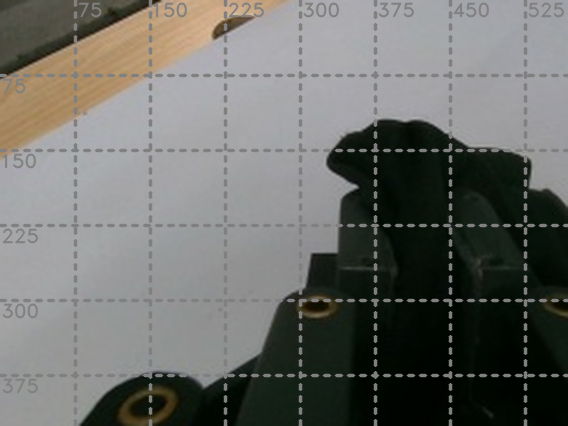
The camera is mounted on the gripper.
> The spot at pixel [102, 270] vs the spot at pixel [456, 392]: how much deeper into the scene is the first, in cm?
roughly 20.7 cm
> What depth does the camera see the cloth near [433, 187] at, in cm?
roughly 9.7 cm
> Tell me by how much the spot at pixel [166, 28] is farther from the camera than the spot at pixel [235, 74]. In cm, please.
roughly 6.4 cm
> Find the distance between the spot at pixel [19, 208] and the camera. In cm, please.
roughly 31.4 cm
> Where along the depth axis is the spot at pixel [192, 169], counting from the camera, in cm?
roughly 32.3 cm
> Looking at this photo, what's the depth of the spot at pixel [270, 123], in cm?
roughly 34.0 cm
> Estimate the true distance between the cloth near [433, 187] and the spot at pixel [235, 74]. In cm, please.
roughly 29.4 cm
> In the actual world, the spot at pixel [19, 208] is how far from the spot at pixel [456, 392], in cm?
roughly 29.6 cm
